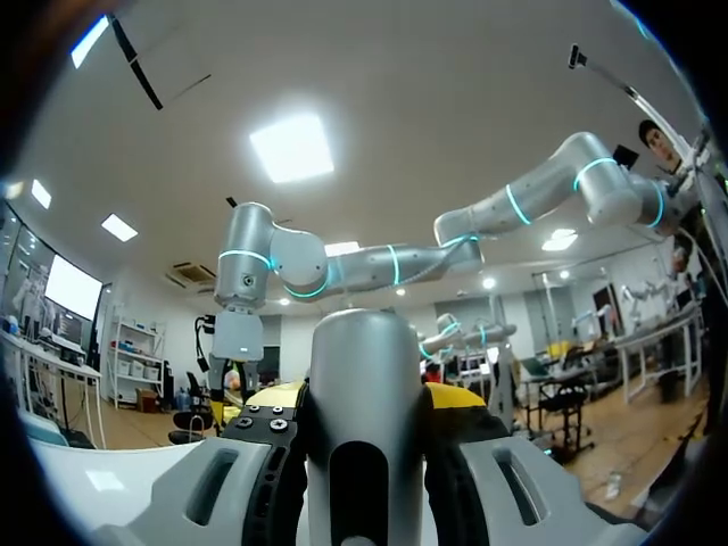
The spot at pixel (x=187, y=404) — depth? Roughly is fine. Tell me briefly.
3.4 m, roughly.
Guess how far the spot at pixel (x=466, y=199) is from the lens. Roughly is fine. Answer in a sentence.
I'd say 2.4 m.
The spot at pixel (x=317, y=148) and the spot at pixel (x=381, y=189): which is further from the camera? Answer in a sentence.
The spot at pixel (x=381, y=189) sits farther back.
Please determine whether the spot at pixel (x=560, y=300) is closer to the camera than the spot at pixel (x=488, y=156). Yes or no?
no
Depth reading at the spot at pixel (x=271, y=243)? Roughly is fine. Tell me briefly.
Roughly 0.4 m.
